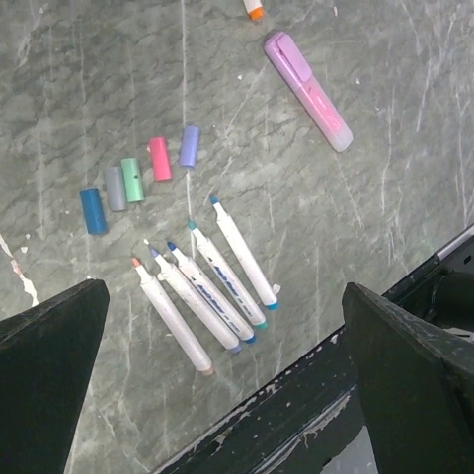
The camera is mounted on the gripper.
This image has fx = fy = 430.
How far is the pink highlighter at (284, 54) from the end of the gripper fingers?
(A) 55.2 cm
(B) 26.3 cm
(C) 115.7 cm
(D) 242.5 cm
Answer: (B) 26.3 cm
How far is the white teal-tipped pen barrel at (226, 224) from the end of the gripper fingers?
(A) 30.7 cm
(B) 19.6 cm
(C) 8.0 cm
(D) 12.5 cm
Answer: (B) 19.6 cm
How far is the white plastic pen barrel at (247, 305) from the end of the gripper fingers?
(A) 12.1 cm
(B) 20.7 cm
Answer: (B) 20.7 cm
